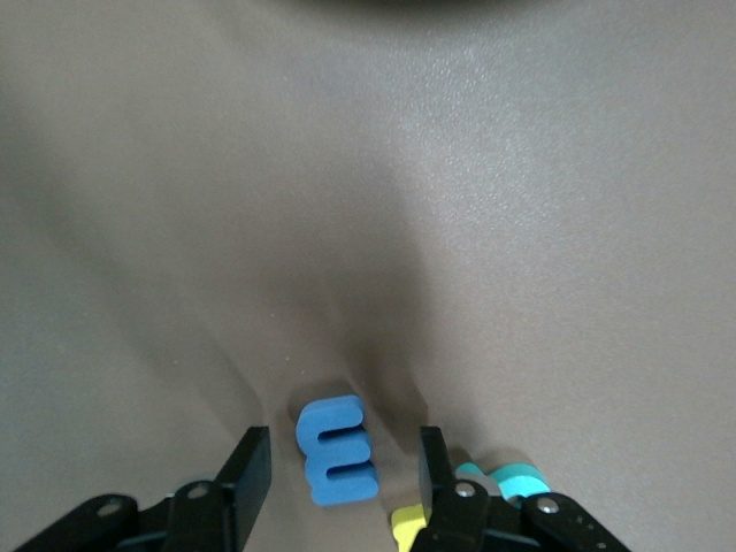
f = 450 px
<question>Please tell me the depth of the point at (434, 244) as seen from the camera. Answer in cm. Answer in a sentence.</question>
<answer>The camera is separated from the point at (434, 244) by 14.4 cm.</answer>
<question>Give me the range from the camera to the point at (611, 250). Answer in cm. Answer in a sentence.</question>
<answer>Looking through the camera, the point at (611, 250) is about 14.4 cm away.</answer>
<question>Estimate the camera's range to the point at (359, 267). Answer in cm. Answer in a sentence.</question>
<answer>The distance from the camera to the point at (359, 267) is 14.6 cm.</answer>
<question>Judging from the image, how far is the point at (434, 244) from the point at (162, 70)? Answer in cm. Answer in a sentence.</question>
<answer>From the point at (434, 244) to the point at (162, 70) it is 10.0 cm.</answer>
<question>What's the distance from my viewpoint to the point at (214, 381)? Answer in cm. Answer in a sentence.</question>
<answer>The distance from the camera to the point at (214, 381) comes out to 15.4 cm.</answer>
